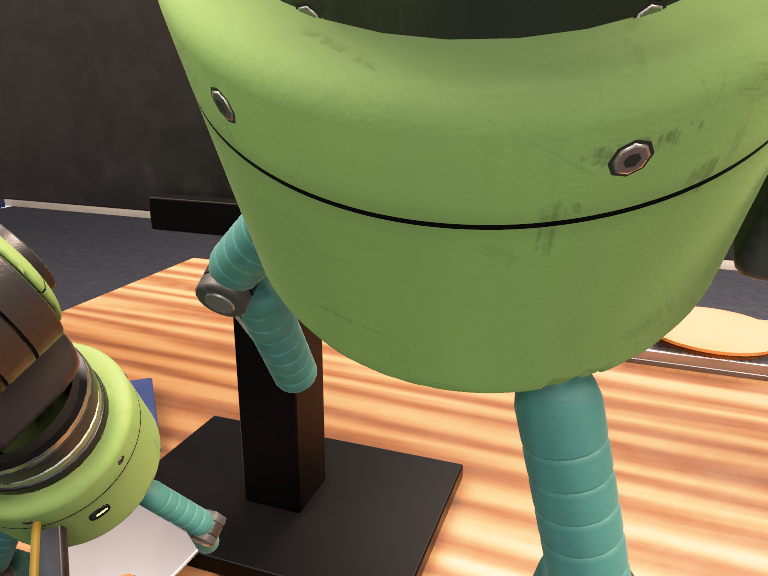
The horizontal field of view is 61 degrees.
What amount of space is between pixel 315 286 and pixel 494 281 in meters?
0.026

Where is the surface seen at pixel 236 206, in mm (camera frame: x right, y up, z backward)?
(-102, 57, -454)

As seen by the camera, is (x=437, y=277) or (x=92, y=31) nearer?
(x=437, y=277)

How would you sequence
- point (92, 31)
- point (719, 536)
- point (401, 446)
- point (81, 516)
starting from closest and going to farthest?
point (81, 516)
point (92, 31)
point (719, 536)
point (401, 446)

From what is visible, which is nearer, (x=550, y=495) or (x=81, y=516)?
(x=550, y=495)

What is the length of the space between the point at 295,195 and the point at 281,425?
1.456ft

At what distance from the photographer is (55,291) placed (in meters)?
3.461

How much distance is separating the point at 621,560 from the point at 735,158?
0.071 m

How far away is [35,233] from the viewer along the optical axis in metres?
4.740

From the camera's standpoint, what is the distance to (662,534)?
0.518 metres

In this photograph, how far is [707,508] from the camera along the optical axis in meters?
0.550

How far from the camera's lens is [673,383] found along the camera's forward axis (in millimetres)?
777

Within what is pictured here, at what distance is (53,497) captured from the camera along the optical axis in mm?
266

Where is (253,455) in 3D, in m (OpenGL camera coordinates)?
(-0.103, -0.132, -0.514)

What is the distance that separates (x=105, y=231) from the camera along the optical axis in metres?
4.815

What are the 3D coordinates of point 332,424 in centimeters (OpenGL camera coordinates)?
(-5.4, -14.2, -68.0)

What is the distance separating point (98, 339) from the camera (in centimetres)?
89.6

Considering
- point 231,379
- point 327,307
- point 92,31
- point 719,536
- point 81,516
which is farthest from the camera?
point 231,379

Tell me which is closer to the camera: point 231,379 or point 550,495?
point 550,495

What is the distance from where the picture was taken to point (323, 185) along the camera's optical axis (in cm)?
6.8

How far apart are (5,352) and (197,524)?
0.170m

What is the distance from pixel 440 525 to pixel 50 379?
1.148 feet

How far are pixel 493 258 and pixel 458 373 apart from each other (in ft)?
0.085
